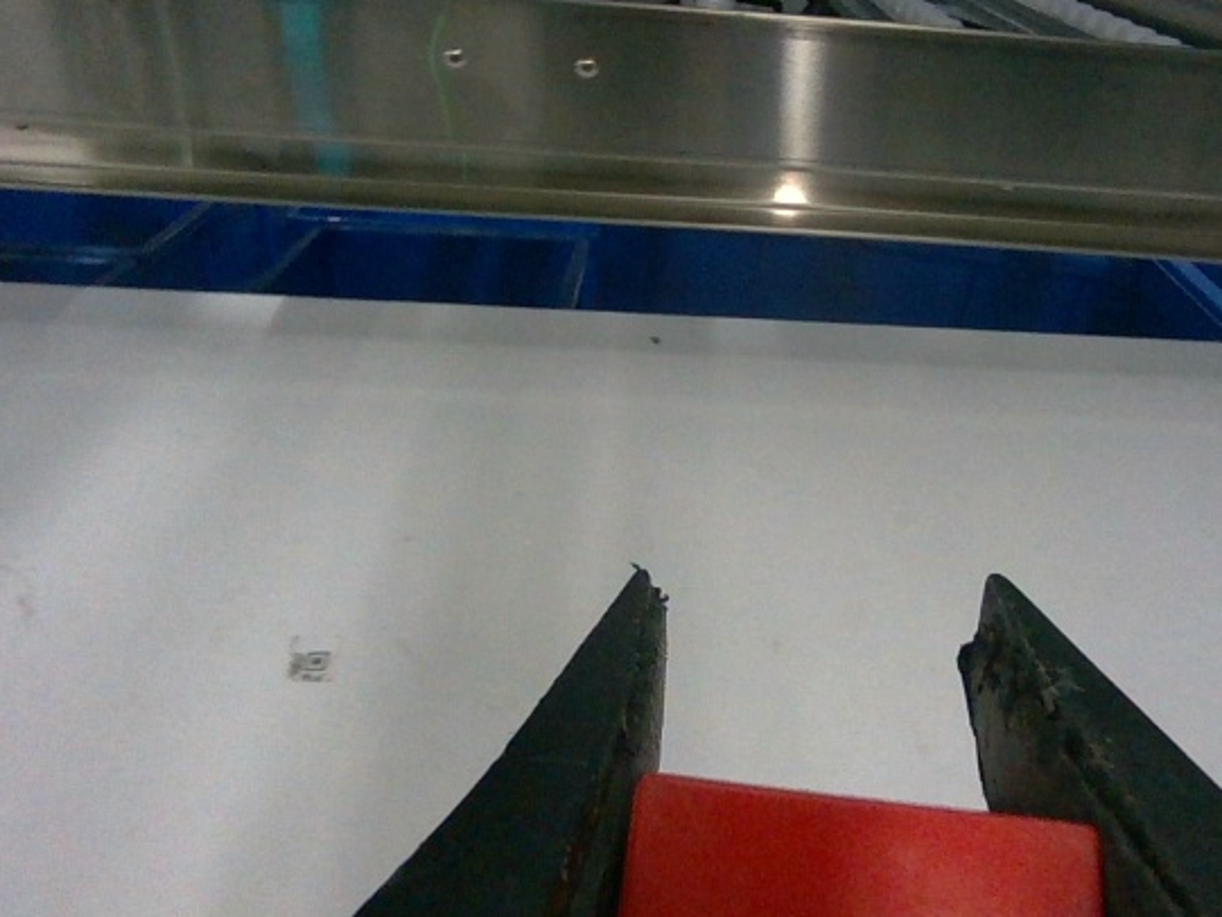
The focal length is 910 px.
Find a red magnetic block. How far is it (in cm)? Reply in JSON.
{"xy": [739, 854], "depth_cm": 6.4}
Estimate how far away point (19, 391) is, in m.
0.429
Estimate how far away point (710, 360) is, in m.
0.491
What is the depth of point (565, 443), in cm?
43.4
